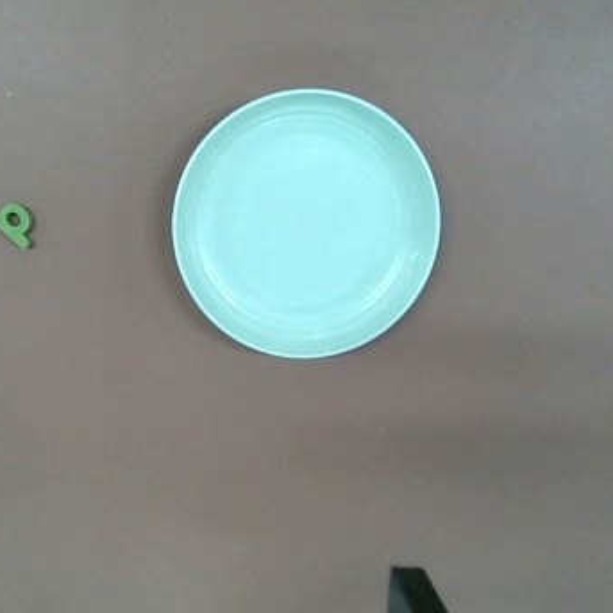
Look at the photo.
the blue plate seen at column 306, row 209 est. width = 19.7 centimetres
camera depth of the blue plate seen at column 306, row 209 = 52.8 centimetres
